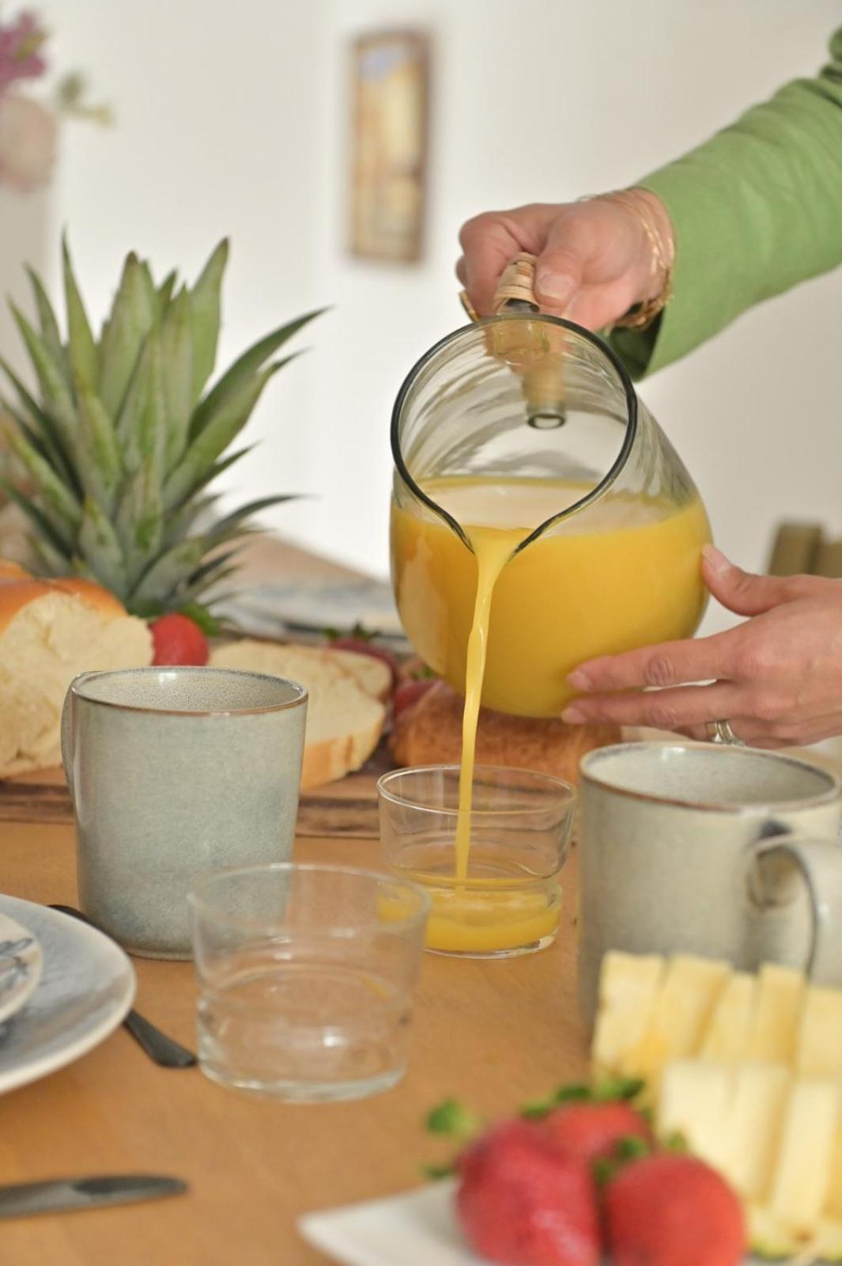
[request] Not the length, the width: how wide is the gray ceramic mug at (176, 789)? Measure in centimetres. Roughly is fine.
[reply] ~9 cm
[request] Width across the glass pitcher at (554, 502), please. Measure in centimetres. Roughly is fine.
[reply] ~17 cm
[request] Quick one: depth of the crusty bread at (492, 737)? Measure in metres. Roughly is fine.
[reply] ~1.07 m
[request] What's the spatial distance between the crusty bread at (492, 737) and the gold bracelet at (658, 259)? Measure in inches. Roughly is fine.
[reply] ~11 in
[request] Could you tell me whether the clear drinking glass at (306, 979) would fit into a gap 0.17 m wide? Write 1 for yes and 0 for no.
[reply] 1
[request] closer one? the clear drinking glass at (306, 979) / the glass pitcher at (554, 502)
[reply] the clear drinking glass
